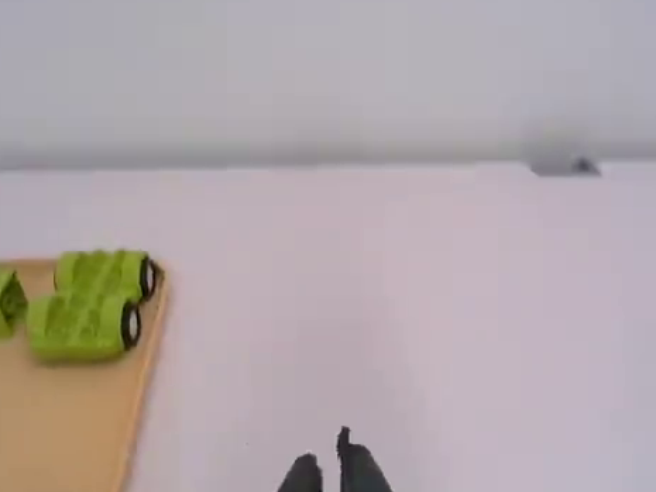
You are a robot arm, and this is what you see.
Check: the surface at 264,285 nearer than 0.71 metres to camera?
Yes
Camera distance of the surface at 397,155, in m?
Estimated at 0.582 metres.
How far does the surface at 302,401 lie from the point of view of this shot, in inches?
I'd estimate 12.2 inches.
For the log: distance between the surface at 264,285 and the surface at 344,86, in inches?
Close to 9.4 inches.
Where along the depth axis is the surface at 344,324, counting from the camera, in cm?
That's 36.3 centimetres.
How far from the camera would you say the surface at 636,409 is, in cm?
It's about 30.4 centimetres away.
